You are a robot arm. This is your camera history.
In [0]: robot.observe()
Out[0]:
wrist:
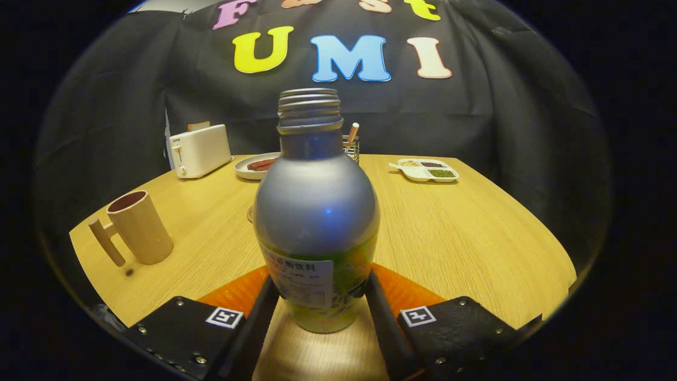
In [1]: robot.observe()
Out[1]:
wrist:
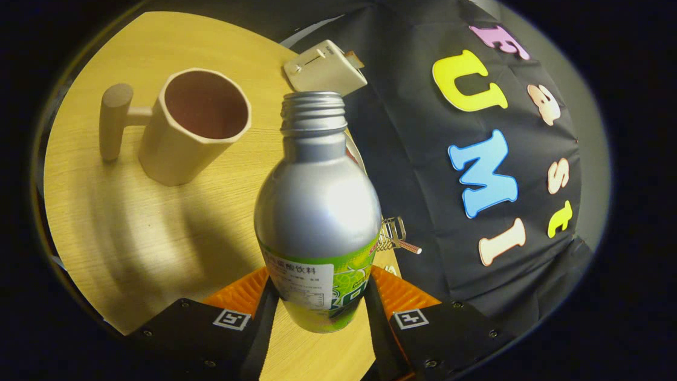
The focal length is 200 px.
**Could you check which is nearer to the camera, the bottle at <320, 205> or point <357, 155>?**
bottle at <320, 205>

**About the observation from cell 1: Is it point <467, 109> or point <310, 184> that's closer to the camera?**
point <310, 184>

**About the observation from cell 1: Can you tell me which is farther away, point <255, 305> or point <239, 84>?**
point <239, 84>

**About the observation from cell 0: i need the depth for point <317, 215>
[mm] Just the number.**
76

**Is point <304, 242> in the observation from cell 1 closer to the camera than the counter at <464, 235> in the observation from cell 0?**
yep

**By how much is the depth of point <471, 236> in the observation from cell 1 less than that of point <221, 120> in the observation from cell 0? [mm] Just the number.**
122

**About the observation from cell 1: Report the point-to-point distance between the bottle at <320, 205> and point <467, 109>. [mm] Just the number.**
801

